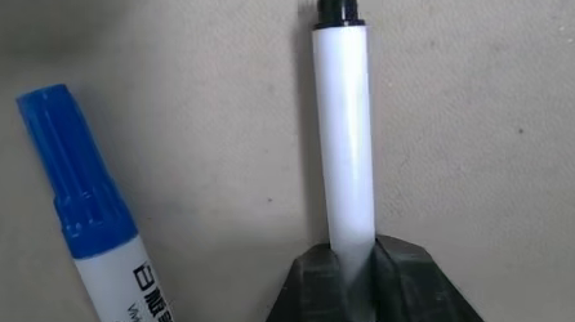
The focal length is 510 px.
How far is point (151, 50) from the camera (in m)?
0.093
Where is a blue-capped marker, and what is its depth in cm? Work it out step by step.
Location: (119, 274)
Opposite edges: (90, 296), (154, 268)
Apparent span = sqrt((154 - 90)^2 + (296 - 268)^2) = 70 px
Real span ≈ 1.3 cm
Depth = focal length * real span / apparent span = 510 * 1.3 / 70 = 9.5 cm
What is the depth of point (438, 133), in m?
0.097
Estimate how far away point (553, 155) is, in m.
0.099
